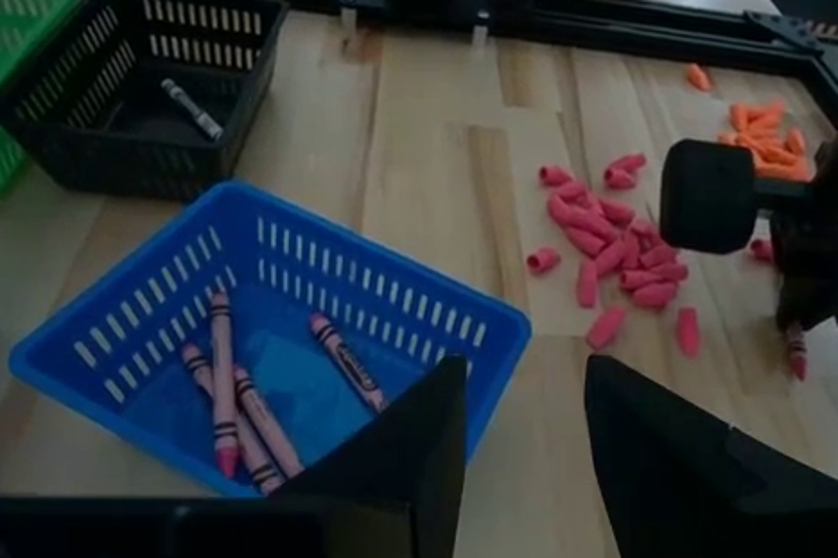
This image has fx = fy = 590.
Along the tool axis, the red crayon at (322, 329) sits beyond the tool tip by 151 millimetres.
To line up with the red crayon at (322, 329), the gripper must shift left.
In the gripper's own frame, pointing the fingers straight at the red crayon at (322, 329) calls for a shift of 82 millimetres to the left and 62 millimetres down.
